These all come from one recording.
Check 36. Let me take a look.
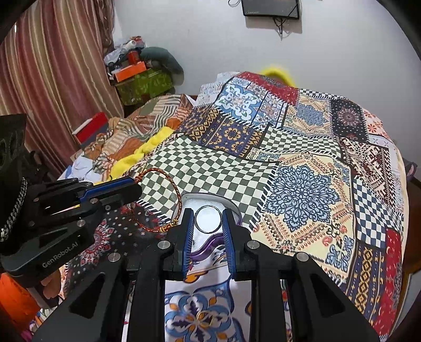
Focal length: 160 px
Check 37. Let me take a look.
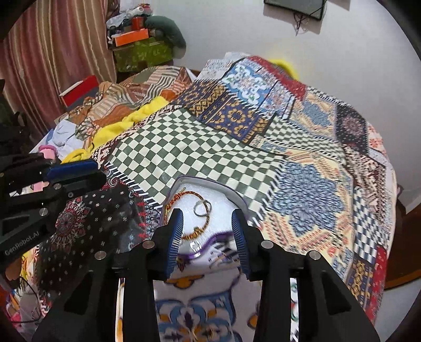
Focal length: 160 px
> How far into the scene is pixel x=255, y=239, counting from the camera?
8.5 centimeters
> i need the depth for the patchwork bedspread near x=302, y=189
21.7 centimeters
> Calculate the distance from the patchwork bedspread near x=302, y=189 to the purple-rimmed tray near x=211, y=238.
16.2 centimeters
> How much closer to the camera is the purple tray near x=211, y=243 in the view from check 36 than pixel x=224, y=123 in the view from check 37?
14.9 centimeters
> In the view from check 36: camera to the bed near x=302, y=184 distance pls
24.2 centimeters
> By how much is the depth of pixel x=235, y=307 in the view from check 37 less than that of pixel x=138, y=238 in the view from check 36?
11.9 centimeters
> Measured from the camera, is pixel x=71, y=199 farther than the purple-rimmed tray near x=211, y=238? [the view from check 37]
nope
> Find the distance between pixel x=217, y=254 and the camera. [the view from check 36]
20.2 centimeters
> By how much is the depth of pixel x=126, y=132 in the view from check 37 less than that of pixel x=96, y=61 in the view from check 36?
77.6 centimeters
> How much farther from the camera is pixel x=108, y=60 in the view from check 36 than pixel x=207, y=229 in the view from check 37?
99.7 centimeters
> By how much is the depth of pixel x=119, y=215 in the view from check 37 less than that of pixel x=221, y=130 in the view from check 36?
21.7 centimeters
